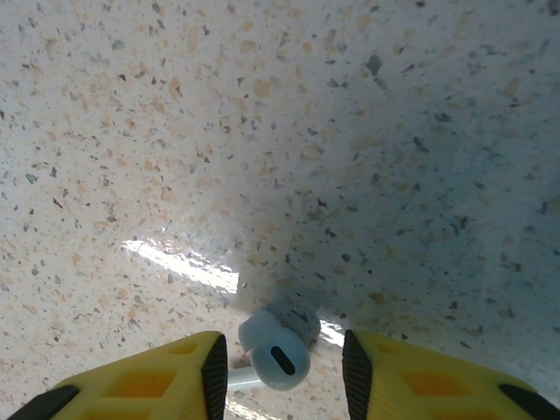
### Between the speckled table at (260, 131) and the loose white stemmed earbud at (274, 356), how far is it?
Roughly 58 millimeters.

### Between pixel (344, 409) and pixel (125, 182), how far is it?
Roughly 94 millimeters.

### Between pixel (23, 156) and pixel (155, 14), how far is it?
Roughly 65 millimeters.

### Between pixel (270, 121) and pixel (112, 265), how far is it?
Roughly 71 millimeters.

